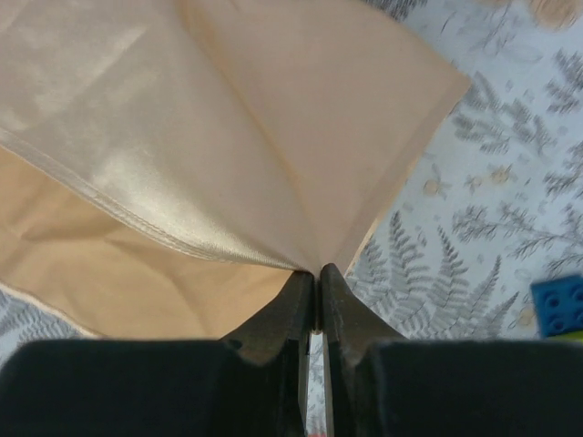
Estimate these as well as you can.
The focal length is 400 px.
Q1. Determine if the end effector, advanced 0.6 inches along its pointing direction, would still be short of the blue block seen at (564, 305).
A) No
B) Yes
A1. B

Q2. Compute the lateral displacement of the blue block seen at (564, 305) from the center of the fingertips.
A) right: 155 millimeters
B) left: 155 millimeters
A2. A

